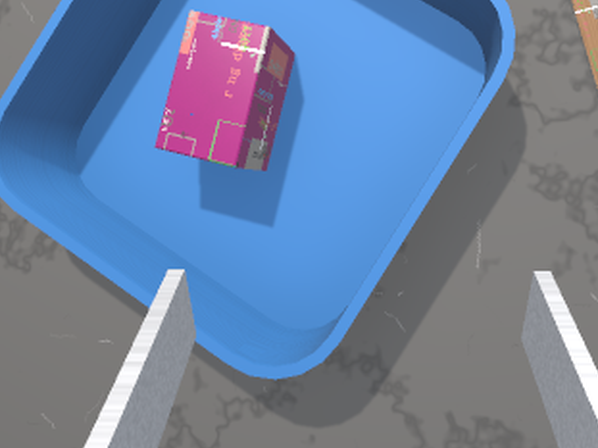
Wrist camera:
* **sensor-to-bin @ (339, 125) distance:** 31.4cm
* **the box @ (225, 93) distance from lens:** 26.9cm
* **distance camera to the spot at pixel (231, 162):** 27.1cm
